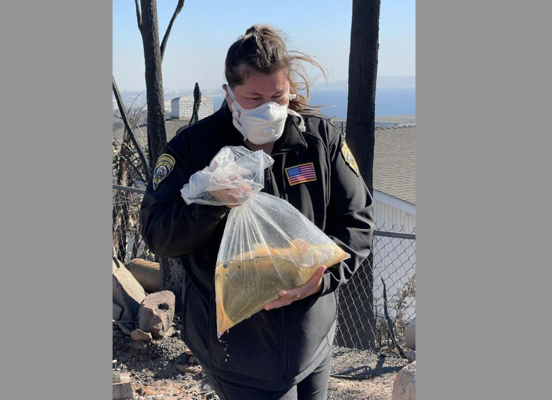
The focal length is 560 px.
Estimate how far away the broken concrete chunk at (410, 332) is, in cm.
423.8
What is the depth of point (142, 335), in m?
4.20
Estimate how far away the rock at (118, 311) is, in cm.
449.2
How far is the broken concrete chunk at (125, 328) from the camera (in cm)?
436.3
